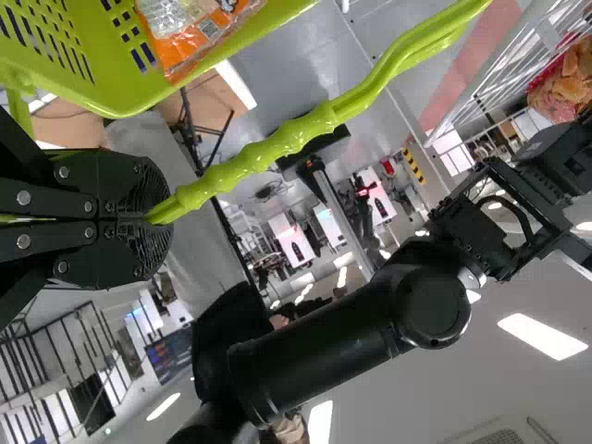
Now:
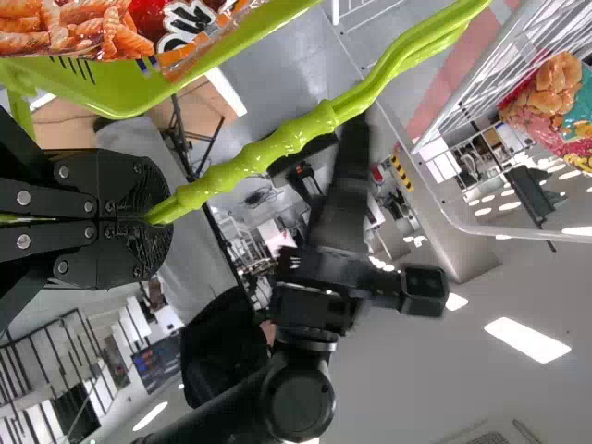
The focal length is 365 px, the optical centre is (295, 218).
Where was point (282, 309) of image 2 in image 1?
moved
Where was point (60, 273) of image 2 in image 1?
on the gripper
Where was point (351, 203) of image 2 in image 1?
moved
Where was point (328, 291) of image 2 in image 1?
moved
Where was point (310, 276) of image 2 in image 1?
moved
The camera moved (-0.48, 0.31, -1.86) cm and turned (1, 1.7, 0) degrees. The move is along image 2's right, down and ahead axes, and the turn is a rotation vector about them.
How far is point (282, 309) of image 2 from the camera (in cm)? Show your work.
Same point in image 1: it moved, so can't triangulate
Depth ≈ 32.3 cm
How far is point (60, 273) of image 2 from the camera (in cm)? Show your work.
Same point in image 1: it moves with the camera, so can't triangulate
Depth ≈ 13.6 cm
